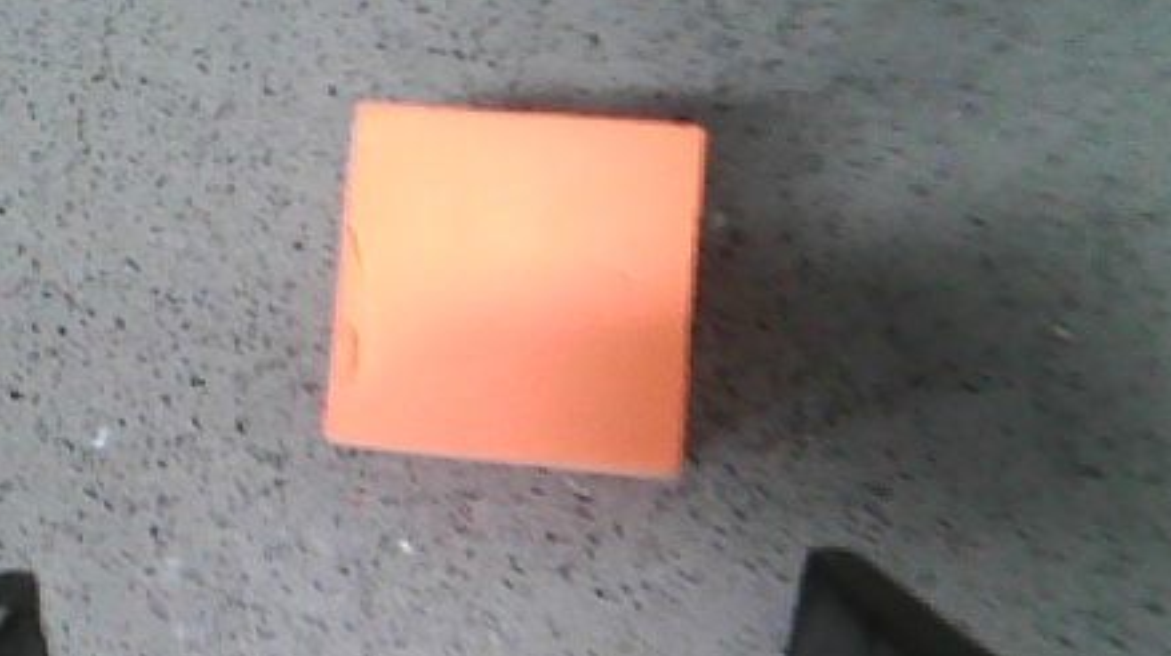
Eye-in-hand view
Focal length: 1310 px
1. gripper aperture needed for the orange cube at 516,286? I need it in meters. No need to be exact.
0.06m
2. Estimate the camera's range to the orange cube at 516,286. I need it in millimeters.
225mm
